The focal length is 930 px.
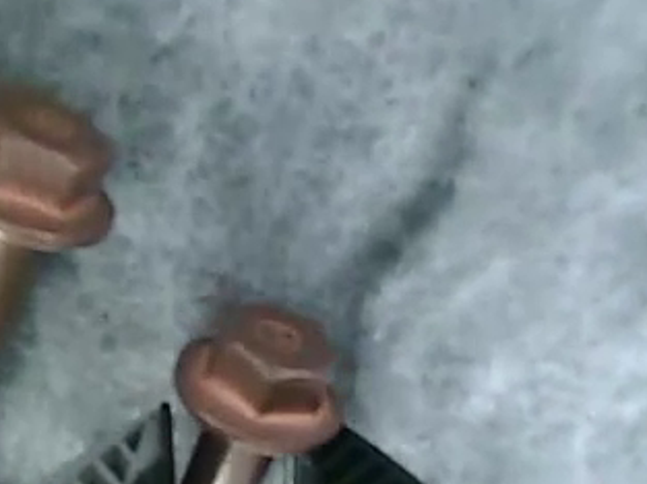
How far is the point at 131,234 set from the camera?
11.1 cm

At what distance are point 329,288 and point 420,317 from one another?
0.012 meters

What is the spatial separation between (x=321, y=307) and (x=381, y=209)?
0.047ft

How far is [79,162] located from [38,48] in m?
0.016

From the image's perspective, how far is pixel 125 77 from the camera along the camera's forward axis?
0.346 ft

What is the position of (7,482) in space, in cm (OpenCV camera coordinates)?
(-4.3, 3.3, 12.3)

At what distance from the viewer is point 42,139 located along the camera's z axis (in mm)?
97

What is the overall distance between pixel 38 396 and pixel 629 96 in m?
0.080

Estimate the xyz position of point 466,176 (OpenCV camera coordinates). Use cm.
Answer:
(1.6, -0.7, 10.7)

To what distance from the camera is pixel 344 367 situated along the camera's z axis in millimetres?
117

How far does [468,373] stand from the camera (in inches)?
4.56

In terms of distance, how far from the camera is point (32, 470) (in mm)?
122

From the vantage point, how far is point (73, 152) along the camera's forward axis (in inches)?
3.88

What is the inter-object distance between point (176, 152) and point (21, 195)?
0.062 ft

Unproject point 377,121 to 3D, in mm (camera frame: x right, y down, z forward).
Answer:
(6, -13, 106)

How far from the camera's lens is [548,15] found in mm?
104

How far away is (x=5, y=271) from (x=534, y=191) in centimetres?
6.1

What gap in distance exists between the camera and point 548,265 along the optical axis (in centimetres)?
11.3
